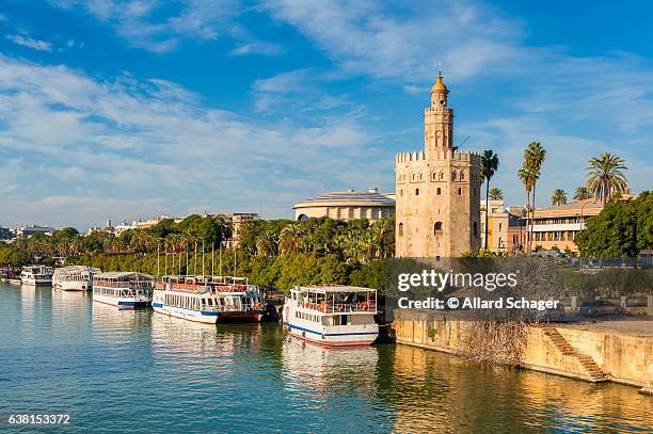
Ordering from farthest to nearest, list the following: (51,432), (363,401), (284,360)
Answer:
1. (284,360)
2. (363,401)
3. (51,432)

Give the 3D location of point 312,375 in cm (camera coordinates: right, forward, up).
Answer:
(-103, 5044, -1135)

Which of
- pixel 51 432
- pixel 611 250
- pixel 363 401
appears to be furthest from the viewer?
pixel 611 250

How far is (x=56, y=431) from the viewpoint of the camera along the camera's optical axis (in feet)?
120

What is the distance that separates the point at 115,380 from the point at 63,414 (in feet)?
28.5

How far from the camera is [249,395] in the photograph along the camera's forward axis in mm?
44906

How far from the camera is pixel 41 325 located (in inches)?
3098

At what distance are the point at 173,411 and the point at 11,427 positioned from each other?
336 inches

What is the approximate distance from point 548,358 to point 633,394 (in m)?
7.04

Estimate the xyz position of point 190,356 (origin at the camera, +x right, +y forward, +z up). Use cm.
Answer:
(-1122, 5825, -1152)

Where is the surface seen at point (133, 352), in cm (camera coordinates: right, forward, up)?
(-1636, 6003, -1151)

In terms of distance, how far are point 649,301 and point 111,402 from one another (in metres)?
44.7

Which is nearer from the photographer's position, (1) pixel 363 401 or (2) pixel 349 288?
(1) pixel 363 401

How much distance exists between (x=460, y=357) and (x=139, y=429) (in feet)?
89.1

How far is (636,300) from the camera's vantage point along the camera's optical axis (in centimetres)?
6488

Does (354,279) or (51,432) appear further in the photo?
(354,279)

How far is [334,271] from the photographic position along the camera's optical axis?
7875cm

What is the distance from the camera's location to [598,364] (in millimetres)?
46188

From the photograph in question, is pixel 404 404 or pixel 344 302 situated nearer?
pixel 404 404

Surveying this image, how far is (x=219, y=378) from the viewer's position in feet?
163

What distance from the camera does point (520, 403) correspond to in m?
41.3

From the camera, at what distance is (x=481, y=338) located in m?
53.1

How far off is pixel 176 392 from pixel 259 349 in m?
17.6
